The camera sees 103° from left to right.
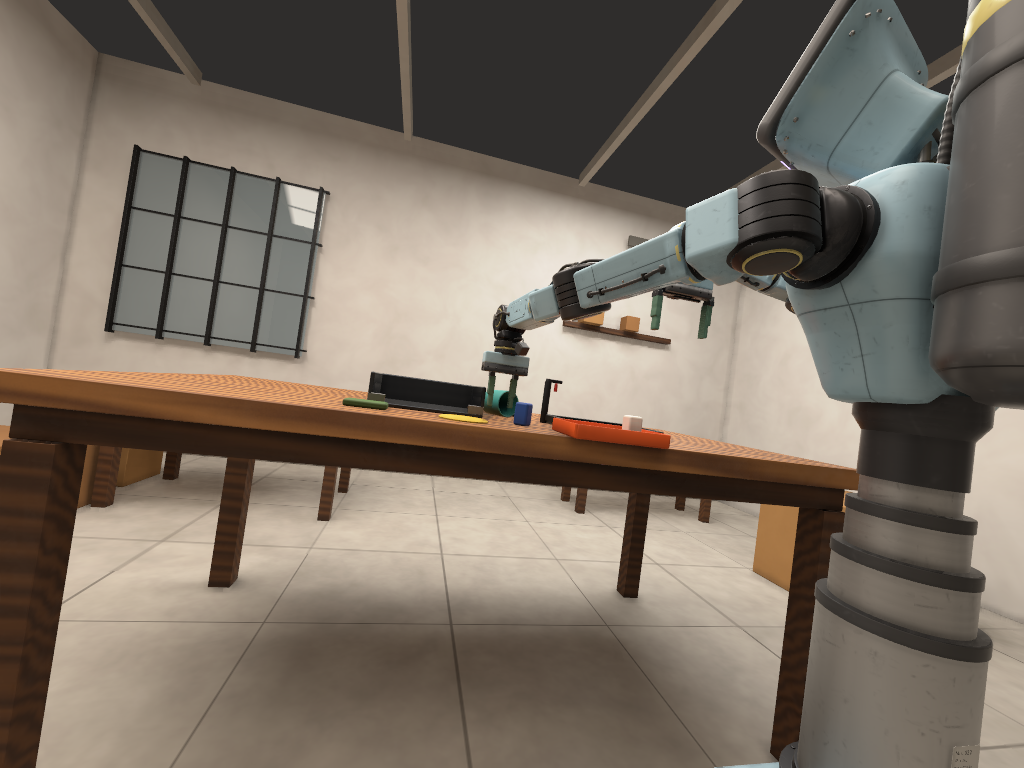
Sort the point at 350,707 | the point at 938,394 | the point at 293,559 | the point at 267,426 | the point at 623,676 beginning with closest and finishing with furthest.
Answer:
the point at 938,394
the point at 267,426
the point at 350,707
the point at 623,676
the point at 293,559

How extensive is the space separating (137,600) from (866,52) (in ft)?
7.206

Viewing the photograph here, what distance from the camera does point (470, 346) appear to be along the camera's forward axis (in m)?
3.809

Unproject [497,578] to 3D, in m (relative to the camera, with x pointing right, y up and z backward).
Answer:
(-0.065, -0.875, -1.850)

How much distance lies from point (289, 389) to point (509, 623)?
1.113m

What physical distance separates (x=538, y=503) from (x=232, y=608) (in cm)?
221.4

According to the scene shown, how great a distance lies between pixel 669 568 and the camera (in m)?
2.255

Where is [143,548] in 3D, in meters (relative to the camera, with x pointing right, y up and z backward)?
(-1.508, -0.673, -1.684)

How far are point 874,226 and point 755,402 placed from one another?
4116mm

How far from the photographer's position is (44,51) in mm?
2754

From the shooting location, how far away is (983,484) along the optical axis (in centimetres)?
237.2

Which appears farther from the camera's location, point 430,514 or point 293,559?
point 430,514

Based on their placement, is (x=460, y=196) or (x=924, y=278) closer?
(x=924, y=278)

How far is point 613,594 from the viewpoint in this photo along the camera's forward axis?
184.9 centimetres

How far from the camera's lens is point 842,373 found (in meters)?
0.538

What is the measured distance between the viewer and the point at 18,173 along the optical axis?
2.698 m

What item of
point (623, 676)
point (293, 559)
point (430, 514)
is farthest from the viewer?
point (430, 514)

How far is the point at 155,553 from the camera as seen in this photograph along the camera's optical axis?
165.7 centimetres

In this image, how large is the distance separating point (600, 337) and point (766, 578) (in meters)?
2.437

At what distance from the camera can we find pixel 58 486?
0.688 metres

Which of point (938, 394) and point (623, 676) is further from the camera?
point (623, 676)

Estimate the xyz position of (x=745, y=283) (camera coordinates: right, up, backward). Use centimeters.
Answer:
(53.5, 23.0, -94.2)

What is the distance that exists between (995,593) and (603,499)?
2337 mm
